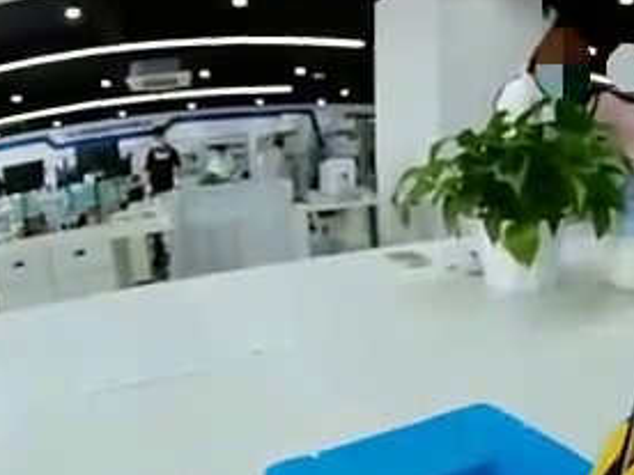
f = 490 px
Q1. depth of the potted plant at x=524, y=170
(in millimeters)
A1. Approximately 649 mm

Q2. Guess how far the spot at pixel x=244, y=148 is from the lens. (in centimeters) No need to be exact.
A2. Approximately 514 cm

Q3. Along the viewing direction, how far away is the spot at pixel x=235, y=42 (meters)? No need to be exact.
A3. Approximately 4.64 m

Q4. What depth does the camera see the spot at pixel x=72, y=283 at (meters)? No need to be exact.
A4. Approximately 2.34 m

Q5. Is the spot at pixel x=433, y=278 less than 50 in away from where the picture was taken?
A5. Yes

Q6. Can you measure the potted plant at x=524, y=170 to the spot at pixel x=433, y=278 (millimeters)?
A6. Approximately 333 mm

